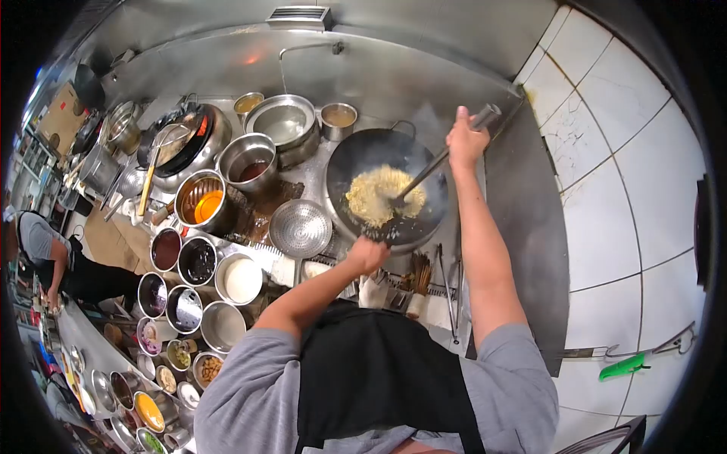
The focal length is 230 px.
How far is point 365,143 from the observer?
0.783m

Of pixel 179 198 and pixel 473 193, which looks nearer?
pixel 473 193

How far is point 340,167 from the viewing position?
0.714 metres

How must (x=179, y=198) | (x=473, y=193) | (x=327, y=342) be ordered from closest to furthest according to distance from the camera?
(x=327, y=342)
(x=473, y=193)
(x=179, y=198)

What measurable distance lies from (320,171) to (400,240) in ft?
1.548

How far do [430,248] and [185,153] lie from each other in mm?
1165

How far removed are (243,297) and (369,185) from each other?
0.579m

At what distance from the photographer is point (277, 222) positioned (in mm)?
827

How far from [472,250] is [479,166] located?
2.645 feet

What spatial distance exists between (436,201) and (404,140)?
257 mm

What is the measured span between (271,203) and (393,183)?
498 mm

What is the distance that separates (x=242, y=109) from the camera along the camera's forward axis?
0.960 m

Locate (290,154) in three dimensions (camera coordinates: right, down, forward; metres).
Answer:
(-0.292, -0.332, 0.933)

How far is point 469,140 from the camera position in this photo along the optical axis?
1.246 ft

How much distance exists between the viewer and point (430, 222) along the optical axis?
0.784 metres

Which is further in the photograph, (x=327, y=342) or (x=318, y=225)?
(x=318, y=225)

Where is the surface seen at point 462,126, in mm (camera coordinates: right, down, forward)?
(204, -206, 386)

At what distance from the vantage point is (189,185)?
2.235 ft

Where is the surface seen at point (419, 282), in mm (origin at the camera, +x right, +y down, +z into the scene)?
(220, 180, 796)

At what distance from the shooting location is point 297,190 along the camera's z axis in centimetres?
95.4

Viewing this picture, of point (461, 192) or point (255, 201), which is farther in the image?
point (255, 201)

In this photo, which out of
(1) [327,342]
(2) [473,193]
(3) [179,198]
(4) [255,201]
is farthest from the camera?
(4) [255,201]

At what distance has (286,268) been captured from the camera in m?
0.781
